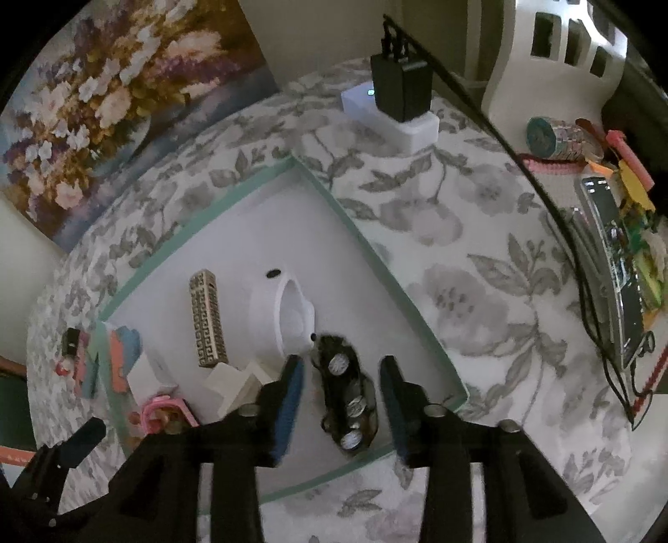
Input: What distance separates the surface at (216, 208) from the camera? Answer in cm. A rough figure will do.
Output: 21cm
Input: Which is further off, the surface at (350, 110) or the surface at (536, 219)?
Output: The surface at (350, 110)
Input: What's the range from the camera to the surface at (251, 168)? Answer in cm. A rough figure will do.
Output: 25cm
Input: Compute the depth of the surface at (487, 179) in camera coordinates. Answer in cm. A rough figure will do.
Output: 19cm
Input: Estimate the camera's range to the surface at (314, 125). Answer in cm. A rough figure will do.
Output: 25cm
